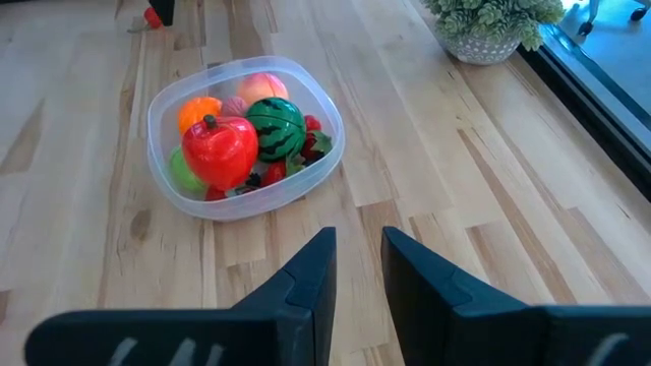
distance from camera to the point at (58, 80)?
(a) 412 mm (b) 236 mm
(a)

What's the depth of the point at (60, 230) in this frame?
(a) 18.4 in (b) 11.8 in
(b)

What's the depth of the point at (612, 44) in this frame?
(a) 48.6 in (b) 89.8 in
(b)

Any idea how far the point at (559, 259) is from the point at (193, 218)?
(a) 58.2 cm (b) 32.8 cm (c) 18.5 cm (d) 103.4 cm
(b)

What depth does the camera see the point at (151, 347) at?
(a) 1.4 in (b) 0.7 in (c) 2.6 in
(a)

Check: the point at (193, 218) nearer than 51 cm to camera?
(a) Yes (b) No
(a)

